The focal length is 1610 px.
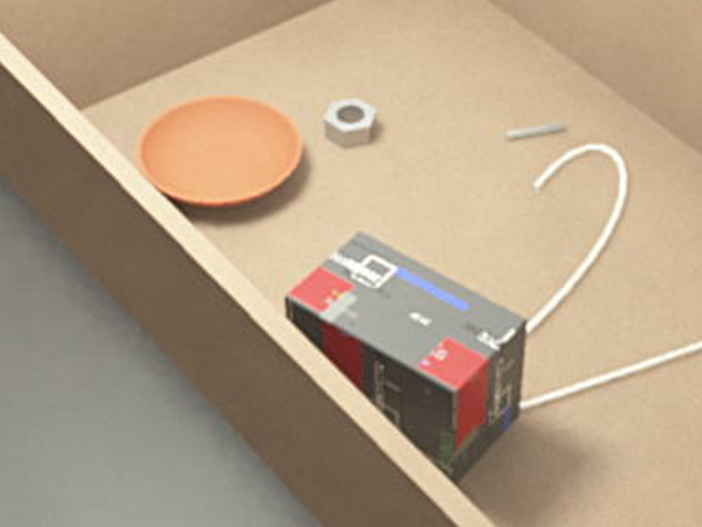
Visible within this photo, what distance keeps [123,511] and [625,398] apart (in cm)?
29.6

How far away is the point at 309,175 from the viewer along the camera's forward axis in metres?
1.09

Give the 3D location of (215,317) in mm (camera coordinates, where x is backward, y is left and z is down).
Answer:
(-878, 73, 29)

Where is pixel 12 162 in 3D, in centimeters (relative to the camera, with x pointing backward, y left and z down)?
(-106.4, 22.0, -6.6)

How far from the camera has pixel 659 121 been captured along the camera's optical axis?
3.671ft

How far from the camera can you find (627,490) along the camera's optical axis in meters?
0.89

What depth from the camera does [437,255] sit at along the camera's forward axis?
40.58 inches

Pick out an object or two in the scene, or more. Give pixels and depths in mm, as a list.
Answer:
- nut (351, 123): 1125 mm
- box (416, 349): 856 mm
- bowl (219, 151): 1100 mm

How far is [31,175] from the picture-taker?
104.3 centimetres

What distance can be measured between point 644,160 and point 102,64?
0.38m

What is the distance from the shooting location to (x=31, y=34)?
107.5cm

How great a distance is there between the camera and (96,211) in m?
0.96

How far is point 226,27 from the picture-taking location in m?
1.18
